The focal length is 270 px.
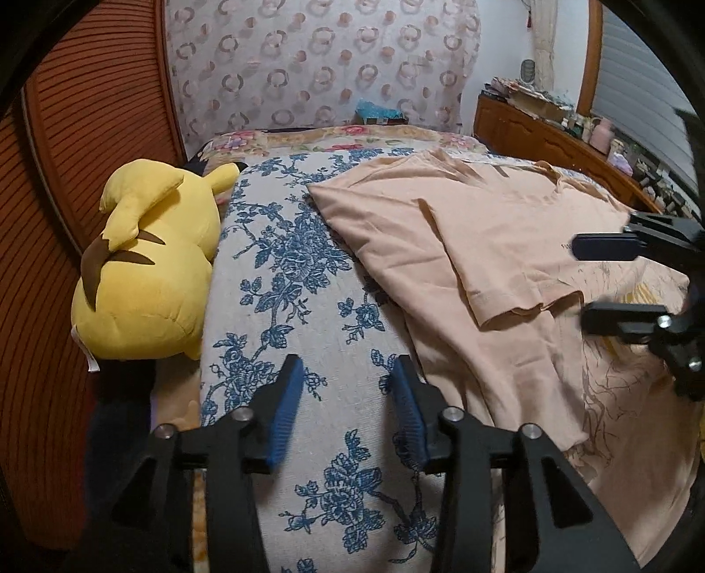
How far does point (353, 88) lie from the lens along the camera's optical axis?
152.6 cm

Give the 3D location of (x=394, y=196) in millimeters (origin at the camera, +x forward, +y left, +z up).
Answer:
(220, -38, 83)

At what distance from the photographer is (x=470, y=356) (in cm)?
11.8

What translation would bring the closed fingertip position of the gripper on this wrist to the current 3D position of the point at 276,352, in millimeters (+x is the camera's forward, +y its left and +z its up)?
(1, 37, 5)

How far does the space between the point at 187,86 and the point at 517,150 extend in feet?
7.763

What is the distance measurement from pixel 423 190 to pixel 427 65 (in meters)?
2.014

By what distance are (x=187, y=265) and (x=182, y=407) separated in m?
0.217

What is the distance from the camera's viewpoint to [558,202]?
25.5 cm

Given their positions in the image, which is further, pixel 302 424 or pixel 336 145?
pixel 336 145

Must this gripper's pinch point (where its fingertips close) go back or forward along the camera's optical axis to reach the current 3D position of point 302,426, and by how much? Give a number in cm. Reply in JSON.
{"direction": "back", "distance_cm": 2.2}

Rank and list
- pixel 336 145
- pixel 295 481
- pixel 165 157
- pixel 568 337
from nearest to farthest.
pixel 295 481
pixel 568 337
pixel 165 157
pixel 336 145

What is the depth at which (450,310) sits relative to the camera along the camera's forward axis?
0.463 ft

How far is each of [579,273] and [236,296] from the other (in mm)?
272

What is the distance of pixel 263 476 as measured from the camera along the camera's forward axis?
3.65 inches

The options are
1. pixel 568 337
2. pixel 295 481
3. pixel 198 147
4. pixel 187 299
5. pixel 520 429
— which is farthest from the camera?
pixel 198 147

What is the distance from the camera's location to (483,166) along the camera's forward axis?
0.961 feet

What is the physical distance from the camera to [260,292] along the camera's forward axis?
0.514 ft

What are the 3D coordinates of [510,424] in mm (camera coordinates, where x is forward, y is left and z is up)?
(96, -72, -59)

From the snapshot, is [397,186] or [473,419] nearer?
[473,419]

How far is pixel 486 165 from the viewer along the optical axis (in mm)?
295

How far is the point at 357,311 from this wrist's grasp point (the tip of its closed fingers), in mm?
32

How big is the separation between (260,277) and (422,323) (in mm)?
101

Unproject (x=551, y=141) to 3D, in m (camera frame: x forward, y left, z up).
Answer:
(1.112, -1.228, 0.927)

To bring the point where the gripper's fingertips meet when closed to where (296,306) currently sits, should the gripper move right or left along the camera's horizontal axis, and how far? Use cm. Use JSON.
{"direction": "left", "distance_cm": 3.0}

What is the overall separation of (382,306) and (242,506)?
4.86 inches

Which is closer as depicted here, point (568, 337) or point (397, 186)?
point (568, 337)

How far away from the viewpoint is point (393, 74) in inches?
57.75
